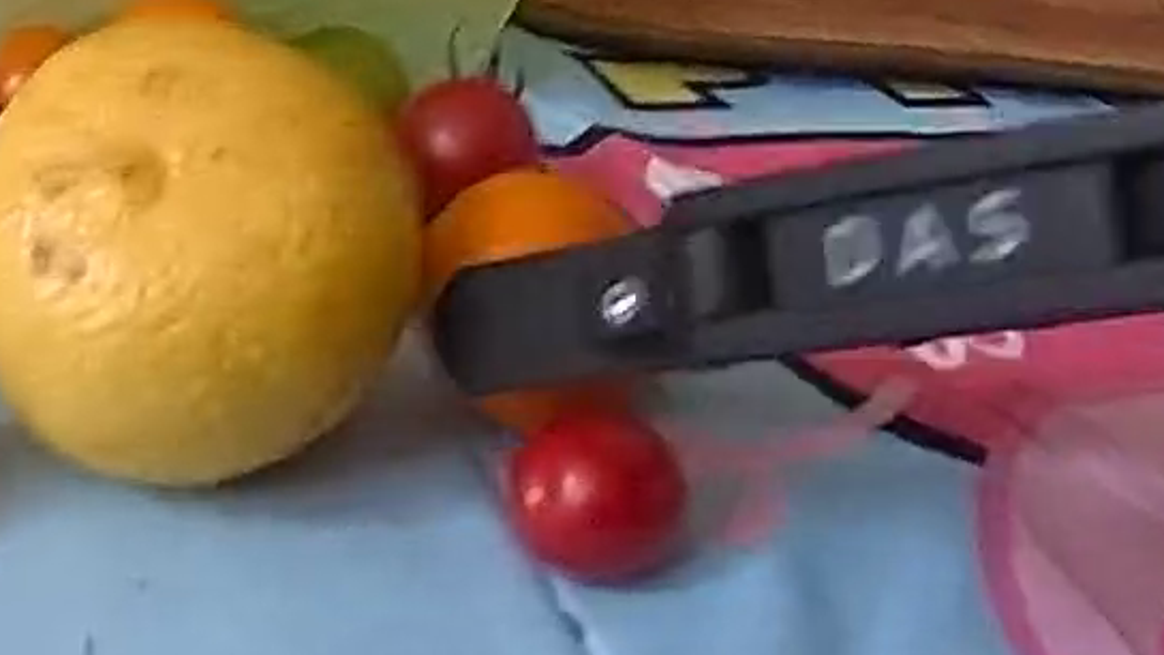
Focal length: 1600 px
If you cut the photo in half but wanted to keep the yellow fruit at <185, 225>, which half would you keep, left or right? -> Left.
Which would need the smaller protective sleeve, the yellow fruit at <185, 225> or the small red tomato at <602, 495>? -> The small red tomato.
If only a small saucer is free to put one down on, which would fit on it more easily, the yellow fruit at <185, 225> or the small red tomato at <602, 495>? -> The small red tomato.
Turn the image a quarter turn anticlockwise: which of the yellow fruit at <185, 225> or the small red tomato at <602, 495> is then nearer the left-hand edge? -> The yellow fruit.
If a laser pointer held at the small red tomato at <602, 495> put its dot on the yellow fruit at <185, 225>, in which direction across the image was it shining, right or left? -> Left.
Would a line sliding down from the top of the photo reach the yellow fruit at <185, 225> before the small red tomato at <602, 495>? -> Yes.
